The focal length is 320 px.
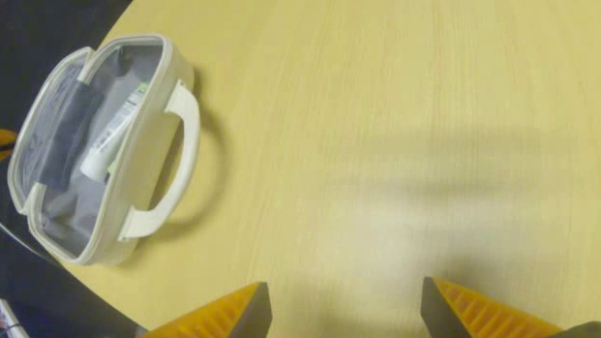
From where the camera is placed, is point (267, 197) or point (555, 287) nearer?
point (555, 287)

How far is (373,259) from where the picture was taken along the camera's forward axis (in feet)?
0.651

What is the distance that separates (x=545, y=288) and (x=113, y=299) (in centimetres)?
42.5

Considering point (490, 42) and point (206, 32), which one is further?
point (206, 32)

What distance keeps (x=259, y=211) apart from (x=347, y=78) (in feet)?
0.469

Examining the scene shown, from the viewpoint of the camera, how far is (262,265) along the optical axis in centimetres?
23.0

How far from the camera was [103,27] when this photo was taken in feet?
3.005

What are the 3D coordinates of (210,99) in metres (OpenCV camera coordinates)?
(-0.096, -0.081, 0.309)

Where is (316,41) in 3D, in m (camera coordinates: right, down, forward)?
(0.013, -0.138, 0.273)

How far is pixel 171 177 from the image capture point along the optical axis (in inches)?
11.49

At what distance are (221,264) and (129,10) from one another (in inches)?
26.15

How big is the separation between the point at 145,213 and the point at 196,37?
0.874ft

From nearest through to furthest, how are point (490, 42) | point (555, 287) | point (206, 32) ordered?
point (555, 287), point (490, 42), point (206, 32)

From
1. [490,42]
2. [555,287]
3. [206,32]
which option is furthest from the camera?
[206,32]

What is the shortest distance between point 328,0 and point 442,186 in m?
0.247

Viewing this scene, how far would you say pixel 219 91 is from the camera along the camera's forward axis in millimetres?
306

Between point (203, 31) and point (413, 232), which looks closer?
point (413, 232)

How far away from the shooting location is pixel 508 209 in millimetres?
168

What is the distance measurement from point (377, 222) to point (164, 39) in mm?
271

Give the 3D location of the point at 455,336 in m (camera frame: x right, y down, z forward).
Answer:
(0.057, 0.075, 0.093)

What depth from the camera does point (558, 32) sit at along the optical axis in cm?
17.3

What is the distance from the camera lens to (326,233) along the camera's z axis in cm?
21.7

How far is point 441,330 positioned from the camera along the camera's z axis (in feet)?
0.360
